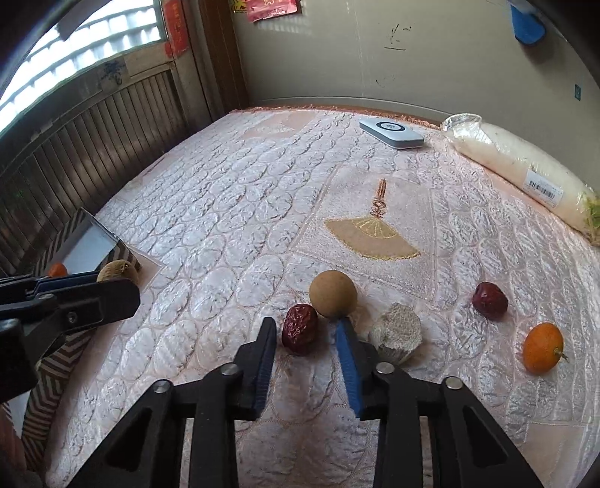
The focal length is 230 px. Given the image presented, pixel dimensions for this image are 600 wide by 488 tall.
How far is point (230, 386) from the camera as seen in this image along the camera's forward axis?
0.069 metres

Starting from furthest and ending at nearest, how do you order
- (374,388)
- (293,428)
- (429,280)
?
(429,280) > (293,428) > (374,388)

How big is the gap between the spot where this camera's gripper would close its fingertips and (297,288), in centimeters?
2.9

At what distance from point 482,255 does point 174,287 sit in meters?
0.243

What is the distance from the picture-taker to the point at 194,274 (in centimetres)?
16.2

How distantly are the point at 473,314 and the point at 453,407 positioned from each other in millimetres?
93

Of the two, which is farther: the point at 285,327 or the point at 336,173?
the point at 336,173

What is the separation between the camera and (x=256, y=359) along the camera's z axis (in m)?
0.085

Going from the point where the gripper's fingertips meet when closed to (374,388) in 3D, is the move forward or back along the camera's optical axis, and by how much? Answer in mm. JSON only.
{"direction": "back", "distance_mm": 59}

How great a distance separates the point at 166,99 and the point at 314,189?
1.786 ft

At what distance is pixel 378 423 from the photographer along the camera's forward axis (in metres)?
0.092

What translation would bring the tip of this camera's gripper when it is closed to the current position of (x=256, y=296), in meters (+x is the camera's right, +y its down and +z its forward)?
(-0.030, -0.018, 0.016)

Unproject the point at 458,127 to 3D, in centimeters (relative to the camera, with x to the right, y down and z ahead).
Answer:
(20.9, -18.5, 21.2)

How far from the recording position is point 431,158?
237 millimetres

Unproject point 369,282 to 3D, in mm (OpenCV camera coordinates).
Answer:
(43, 10, 143)

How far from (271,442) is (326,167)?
24.7 cm

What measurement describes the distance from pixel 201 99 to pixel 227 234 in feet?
1.952

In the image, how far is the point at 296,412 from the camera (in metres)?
0.100

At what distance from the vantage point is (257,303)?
0.468ft

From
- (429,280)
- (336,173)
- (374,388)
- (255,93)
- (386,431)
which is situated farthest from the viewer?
(255,93)

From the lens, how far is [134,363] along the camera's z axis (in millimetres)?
121

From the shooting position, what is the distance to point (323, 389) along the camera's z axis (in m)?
0.107

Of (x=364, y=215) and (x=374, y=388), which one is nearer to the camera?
(x=374, y=388)

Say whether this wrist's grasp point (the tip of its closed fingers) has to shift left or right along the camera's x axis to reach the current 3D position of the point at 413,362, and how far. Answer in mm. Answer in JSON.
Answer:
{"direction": "right", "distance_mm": 60}

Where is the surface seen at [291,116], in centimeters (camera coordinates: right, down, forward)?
(-1.9, -28.3, 37.0)

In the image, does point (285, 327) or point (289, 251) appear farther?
point (289, 251)

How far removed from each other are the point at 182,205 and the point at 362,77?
561mm
